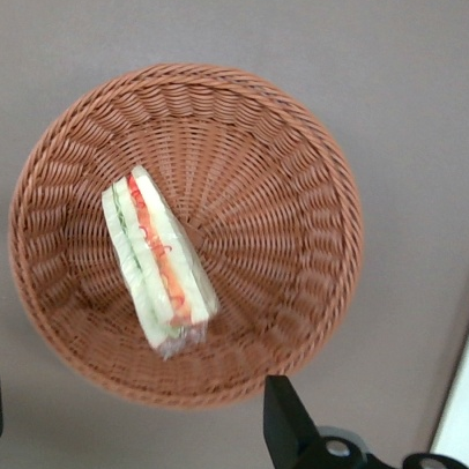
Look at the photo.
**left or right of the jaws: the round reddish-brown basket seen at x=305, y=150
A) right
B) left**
A) right

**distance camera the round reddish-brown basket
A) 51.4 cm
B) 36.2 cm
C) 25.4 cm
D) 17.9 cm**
B) 36.2 cm

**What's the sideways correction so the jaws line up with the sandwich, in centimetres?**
0.4 cm right

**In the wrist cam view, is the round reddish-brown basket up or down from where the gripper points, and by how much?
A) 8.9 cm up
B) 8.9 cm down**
A) 8.9 cm up

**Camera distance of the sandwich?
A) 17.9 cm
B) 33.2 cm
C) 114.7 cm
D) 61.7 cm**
B) 33.2 cm

